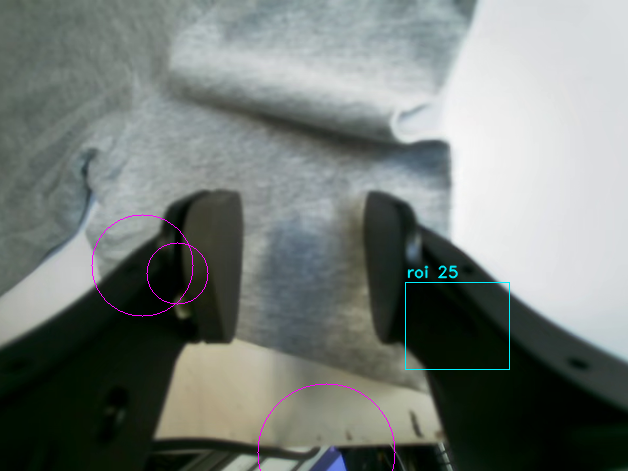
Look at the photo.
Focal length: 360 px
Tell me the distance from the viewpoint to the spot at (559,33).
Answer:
10.4 centimeters
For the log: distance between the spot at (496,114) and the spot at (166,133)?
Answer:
14.7 centimeters
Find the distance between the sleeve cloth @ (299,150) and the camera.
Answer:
14.4 centimeters
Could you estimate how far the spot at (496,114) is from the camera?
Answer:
11.2 centimeters
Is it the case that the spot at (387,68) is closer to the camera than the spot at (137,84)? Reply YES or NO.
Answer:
YES
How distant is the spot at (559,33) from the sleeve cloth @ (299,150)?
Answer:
8.9 centimeters
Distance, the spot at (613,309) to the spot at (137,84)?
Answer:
22.3 centimeters
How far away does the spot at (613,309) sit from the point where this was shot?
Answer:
10.2 centimeters
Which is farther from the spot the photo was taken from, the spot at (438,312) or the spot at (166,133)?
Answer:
The spot at (166,133)
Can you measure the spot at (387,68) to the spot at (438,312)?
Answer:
9.0 centimeters
